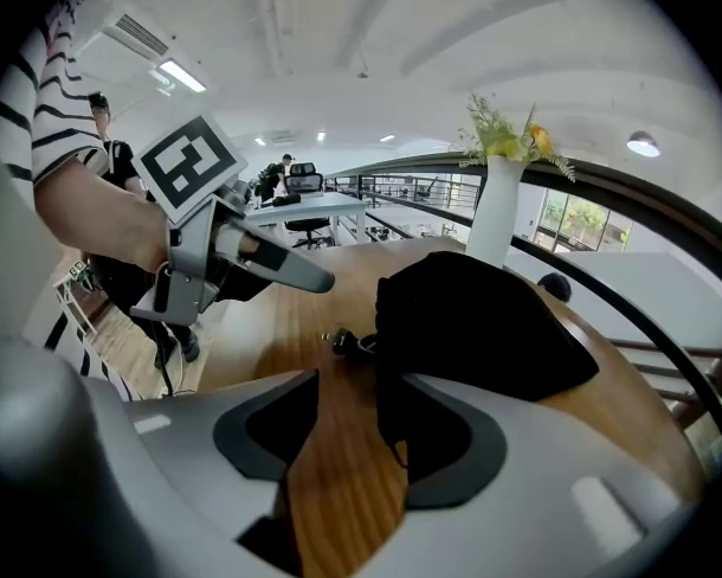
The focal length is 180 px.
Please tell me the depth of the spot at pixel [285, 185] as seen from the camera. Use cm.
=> around 212.9 cm
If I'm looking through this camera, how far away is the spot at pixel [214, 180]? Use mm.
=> around 85 mm
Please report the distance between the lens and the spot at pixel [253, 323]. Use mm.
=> around 232 mm
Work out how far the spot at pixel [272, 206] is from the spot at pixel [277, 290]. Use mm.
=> around 1186 mm
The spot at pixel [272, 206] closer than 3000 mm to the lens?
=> yep
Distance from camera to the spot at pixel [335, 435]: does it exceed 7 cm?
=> yep
